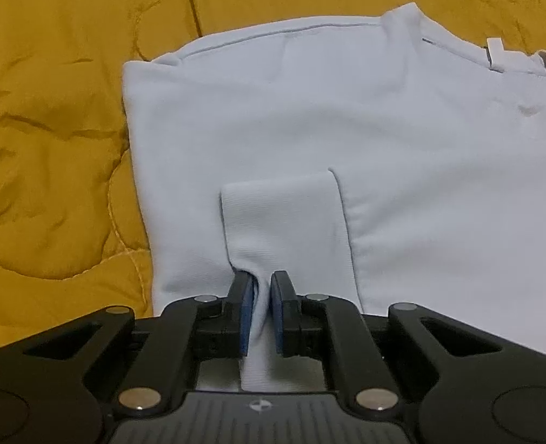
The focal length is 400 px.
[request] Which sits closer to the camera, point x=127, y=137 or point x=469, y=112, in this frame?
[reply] point x=127, y=137
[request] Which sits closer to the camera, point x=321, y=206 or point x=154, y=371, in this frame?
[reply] point x=154, y=371
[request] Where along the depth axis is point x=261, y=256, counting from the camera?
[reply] 5.7 in
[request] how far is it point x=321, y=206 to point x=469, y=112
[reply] 5.4 in
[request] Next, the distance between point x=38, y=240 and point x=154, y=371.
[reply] 4.1 in
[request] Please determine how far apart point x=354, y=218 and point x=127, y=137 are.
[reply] 4.3 in
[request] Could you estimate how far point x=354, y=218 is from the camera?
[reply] 6.2 in
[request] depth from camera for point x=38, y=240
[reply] 5.6 in
